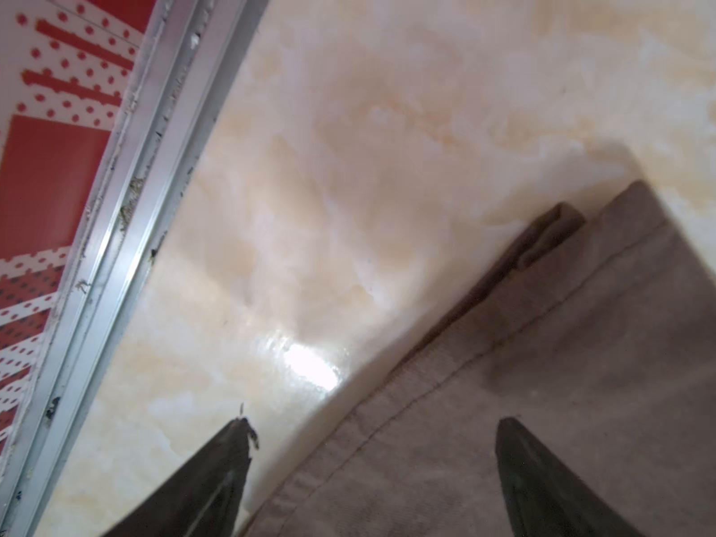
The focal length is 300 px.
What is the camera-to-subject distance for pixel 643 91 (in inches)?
3.46

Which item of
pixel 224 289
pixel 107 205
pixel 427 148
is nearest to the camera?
pixel 427 148

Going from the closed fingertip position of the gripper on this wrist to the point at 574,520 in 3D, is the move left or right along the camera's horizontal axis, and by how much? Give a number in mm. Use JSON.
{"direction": "right", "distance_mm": 39}

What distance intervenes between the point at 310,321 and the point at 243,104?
7.7 centimetres

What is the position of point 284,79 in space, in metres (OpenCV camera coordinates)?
(-0.024, -0.059, 0.101)

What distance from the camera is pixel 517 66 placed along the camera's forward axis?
0.298ft

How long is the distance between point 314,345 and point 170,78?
0.468 ft

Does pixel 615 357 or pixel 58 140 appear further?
pixel 58 140

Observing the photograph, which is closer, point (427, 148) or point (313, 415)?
point (427, 148)

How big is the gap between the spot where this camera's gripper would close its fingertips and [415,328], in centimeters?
3.9

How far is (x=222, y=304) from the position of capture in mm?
124

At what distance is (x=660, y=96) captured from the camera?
8.8cm

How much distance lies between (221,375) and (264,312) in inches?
1.38

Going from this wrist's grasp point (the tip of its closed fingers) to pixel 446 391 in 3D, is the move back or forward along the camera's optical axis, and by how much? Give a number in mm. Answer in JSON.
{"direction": "forward", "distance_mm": 23}

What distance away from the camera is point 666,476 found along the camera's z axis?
0.381ft

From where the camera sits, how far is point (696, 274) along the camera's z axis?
9.8 cm

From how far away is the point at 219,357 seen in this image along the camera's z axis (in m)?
0.130

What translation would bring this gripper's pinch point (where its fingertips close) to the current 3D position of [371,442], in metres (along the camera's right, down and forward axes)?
(0.002, 0.020, 0.034)

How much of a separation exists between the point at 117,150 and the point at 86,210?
0.038 meters

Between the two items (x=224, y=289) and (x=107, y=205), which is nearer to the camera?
(x=224, y=289)

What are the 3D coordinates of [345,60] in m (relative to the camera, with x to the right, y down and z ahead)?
(-0.004, -0.063, 0.097)

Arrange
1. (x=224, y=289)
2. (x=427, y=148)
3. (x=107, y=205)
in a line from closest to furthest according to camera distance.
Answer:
(x=427, y=148), (x=224, y=289), (x=107, y=205)

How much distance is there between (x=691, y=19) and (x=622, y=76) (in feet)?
0.069

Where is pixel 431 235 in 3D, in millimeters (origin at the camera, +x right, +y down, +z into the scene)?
(27, -11, 107)

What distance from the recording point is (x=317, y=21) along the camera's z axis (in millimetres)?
95

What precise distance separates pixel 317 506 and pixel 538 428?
0.102m

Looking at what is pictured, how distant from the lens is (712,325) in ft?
0.330
